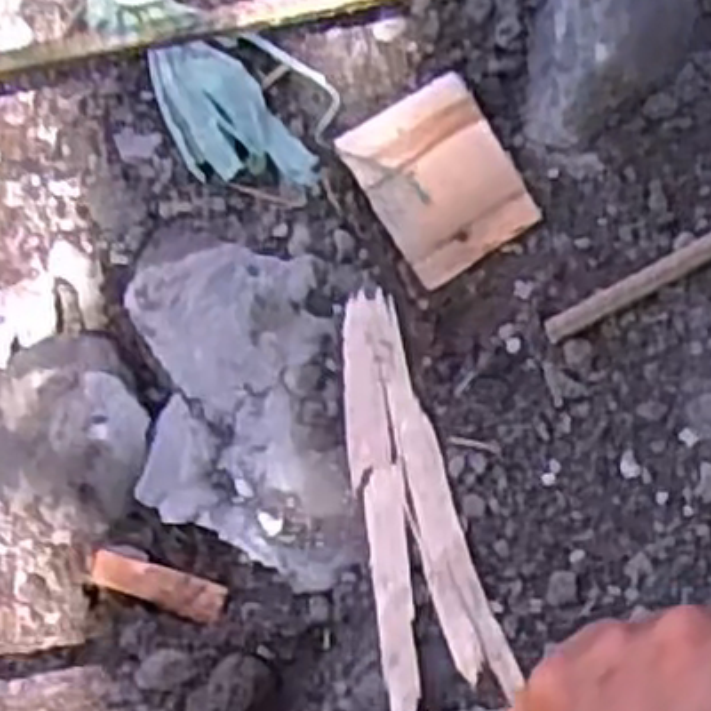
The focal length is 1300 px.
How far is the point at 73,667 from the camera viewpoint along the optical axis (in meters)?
0.53

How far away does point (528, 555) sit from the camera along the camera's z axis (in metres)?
0.49

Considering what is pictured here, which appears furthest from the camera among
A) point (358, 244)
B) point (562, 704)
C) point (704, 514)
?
point (358, 244)

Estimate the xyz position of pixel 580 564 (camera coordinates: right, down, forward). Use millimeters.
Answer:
(86, 80, 489)

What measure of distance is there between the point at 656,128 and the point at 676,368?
0.10 metres

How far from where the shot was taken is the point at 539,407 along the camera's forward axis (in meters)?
0.51

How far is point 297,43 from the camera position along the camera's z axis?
0.56m

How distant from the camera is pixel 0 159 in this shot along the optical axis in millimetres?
580

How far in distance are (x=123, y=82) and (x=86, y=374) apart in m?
0.13

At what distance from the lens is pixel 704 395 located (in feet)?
1.61

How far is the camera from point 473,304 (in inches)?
20.61

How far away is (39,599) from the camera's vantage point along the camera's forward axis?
1.741ft

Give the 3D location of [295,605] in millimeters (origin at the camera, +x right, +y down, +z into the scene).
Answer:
(-24, 100, 513)

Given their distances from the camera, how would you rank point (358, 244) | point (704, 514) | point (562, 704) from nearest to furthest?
point (562, 704) < point (704, 514) < point (358, 244)

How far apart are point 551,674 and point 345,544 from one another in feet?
0.57

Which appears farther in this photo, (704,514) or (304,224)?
(304,224)

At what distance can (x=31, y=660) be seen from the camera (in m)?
0.53

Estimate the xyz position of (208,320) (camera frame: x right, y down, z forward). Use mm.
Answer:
(-58, -13, 534)

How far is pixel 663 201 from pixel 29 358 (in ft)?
0.87

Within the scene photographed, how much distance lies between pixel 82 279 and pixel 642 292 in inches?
9.05

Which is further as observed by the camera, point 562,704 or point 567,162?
point 567,162

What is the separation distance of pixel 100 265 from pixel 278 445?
107 millimetres
